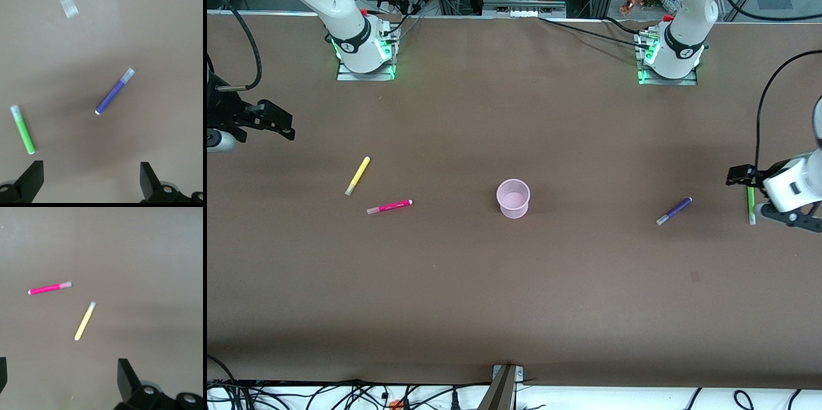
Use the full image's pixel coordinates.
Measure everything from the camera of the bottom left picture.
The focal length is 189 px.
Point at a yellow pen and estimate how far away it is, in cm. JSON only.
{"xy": [84, 320], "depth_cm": 58.9}
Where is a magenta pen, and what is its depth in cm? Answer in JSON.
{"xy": [49, 288], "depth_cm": 57.6}
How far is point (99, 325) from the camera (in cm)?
59.5
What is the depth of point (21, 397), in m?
0.651
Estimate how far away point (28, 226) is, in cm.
54.8
